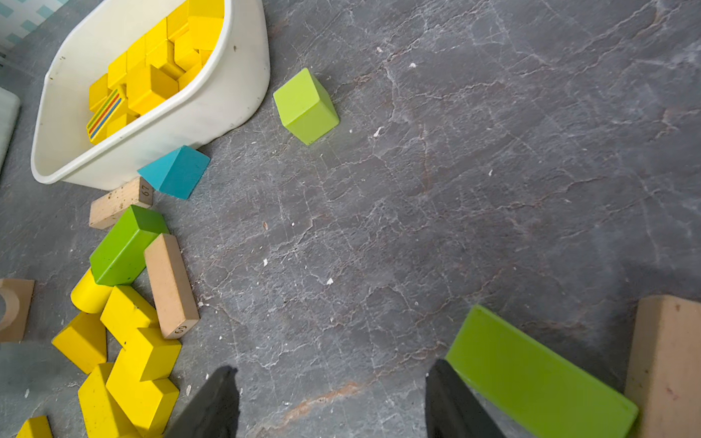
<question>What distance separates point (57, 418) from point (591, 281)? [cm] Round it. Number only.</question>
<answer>42</answer>
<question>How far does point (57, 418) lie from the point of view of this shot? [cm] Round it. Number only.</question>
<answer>29</answer>
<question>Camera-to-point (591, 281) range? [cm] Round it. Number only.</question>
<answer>16</answer>
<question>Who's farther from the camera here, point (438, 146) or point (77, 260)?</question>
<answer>point (77, 260)</answer>
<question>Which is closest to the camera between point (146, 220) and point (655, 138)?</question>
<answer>point (655, 138)</answer>
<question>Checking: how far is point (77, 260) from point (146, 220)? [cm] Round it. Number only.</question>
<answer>14</answer>
